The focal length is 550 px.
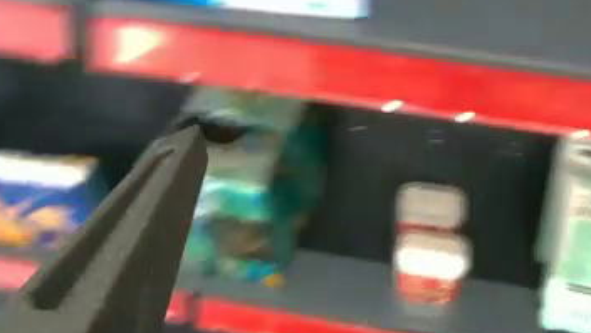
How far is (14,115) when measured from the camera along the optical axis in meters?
0.97

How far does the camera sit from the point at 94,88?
2.890 ft

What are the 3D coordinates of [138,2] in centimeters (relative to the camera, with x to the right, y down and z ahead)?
(-11.6, -12.3, 43.7)

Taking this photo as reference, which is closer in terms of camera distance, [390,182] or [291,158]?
[291,158]

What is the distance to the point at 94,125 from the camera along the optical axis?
0.93 m

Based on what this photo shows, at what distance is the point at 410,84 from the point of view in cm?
38.3

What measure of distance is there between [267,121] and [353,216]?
21.0cm

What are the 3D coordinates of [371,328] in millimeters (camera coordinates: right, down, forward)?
(93, 194, 648)

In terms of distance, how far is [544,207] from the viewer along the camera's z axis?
707mm

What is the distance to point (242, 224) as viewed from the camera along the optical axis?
62.0 centimetres

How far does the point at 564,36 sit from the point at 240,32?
0.24 m

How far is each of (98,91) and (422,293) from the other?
570 mm

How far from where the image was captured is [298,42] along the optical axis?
1.295 ft

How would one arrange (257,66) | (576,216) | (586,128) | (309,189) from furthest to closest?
(309,189)
(576,216)
(257,66)
(586,128)

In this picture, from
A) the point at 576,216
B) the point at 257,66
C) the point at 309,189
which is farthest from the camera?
the point at 309,189

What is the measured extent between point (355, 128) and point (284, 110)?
16.1cm

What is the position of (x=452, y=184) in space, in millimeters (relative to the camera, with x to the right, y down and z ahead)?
(234, 27, 789)

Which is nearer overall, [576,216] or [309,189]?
[576,216]

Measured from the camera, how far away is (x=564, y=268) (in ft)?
2.03

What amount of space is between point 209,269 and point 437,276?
282 mm

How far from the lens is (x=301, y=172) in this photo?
2.264ft

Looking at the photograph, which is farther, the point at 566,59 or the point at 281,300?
the point at 281,300

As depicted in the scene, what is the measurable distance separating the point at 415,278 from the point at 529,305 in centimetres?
15.9
